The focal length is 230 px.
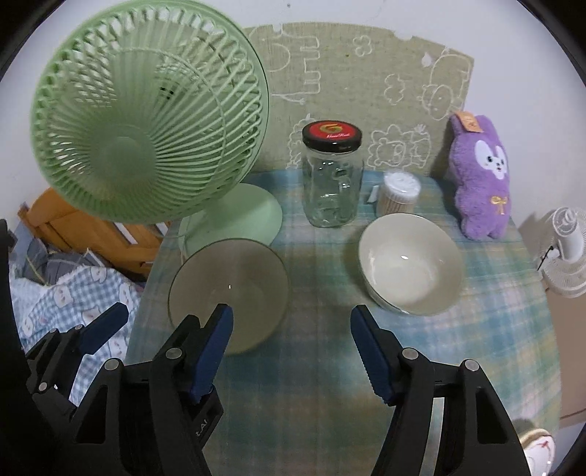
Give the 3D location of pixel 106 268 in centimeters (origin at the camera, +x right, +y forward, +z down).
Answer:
(-63.7, 58.2, 6.0)

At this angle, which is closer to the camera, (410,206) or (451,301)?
(451,301)

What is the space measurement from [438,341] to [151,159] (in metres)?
0.34

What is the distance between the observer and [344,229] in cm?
33.4

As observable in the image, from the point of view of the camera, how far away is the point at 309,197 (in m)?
0.30

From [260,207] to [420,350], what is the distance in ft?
1.00

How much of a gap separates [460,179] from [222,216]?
39.8cm

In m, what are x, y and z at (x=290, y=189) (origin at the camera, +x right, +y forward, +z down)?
(-0.001, 0.395, -0.109)

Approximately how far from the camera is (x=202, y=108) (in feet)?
0.37

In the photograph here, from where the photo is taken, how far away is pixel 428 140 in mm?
329

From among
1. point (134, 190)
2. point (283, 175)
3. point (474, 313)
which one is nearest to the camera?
point (134, 190)

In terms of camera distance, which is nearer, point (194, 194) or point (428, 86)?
point (194, 194)

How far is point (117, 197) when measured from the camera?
14.1 centimetres

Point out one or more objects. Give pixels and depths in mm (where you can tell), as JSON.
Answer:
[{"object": "plaid tablecloth", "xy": [330, 366], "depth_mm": 221}, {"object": "green desk fan", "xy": [147, 121], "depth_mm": 103}, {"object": "white fan", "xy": [568, 253]}, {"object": "purple plush", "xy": [483, 176]}, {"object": "glass jar", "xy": [332, 179]}, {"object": "cotton swab pot", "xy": [399, 194], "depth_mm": 275}]

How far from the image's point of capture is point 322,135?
23.4 cm

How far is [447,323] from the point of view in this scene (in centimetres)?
22.9

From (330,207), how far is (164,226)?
0.45 meters

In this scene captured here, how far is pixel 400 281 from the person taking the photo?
252 millimetres
